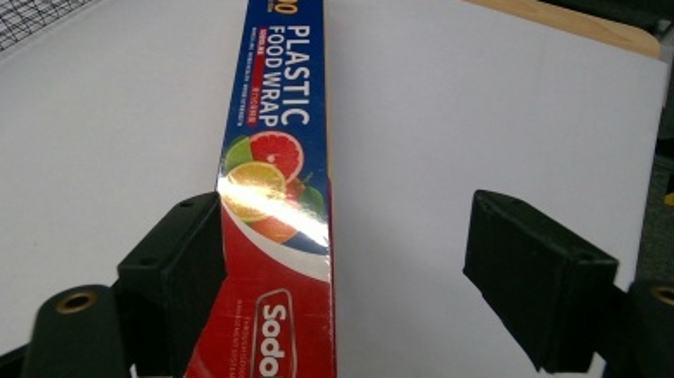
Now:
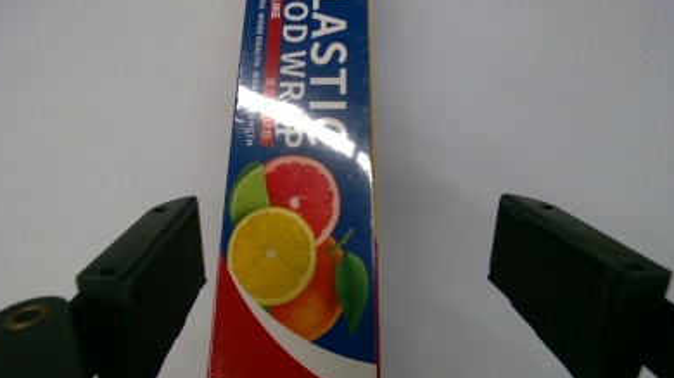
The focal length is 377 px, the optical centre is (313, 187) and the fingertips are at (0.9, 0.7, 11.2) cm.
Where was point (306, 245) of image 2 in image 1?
[279, 183]
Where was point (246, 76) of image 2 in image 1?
[238, 86]
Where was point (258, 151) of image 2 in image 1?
[245, 129]
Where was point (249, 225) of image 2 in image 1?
[237, 172]
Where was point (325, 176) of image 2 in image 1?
[293, 142]
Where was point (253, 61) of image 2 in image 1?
[244, 78]
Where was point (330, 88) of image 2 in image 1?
[298, 92]
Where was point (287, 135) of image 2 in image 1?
[267, 119]
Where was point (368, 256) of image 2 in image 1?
[324, 189]
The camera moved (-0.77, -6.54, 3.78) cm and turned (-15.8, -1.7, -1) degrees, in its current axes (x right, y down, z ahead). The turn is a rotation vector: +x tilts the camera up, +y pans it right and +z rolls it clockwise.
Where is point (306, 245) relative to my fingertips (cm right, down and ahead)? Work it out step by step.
Match in image 1: (279, 183)
Lens distortion: small
Without the rotation = (279, 183) rotated by (15.8, 1.7, 1) degrees = (290, 76)
Disparity in y = 76 − 245 = -169 px
Pixels from centre = 76 − 187 = -111 px
Depth = (focal length × move down − pixels from centre × move ahead) / disparity = (377 × (-6.54) − (-111) × 3.78) / (-169) = (-2465.58 − (-419.58)) / (-169) = -2046 / (-169) = 12.1 cm
Right of the camera = (x − centre x) × depth / focal length = (306 − 313) × 12.1 / 377 = -0.2 cm
Down from the camera = (y − centre y) × depth / focal length = (245 − 187) × 12.1 / 377 = 1.9 cm
From the fingertips = (right, down, depth) − fingertips = (-0.2, 1.9, 12.1) − (0.9, 0.7, 11.2) = (-1.1, 1.2, 0.9) cm
Between the fingers? maybe
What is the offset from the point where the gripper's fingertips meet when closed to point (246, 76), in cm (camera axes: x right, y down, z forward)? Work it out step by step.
Match in image 1: (238, 86)
Lens distortion: small
Without the rotation = (238, 86) rotated by (15.8, 1.7, 1) degrees = (244, -38)
Disparity in y = -38 − 76 = -114 px
Pixels from centre = -38 − 187 = -225 px
Depth = (focal length × move down − pixels from centre × move ahead) / disparity = (377 × (-6.54) − (-225) × 3.78) / (-114) = (-2465.58 − (-850.5)) / (-114) = -1615.08 / (-114) = 14.2 cm
Right of the camera = (x − centre x) × depth / focal length = (246 − 313) × 14.2 / 377 = -2.5 cm
Down from the camera = (y − centre y) × depth / focal length = (76 − 187) × 14.2 / 377 = -4.2 cm
From the fingertips = (right, down, depth) − fingertips = (-2.5, -4.2, 14.2) − (0.9, 0.7, 11.2) = (-3.4, -4.9, 3.0) cm
Between the fingers? no
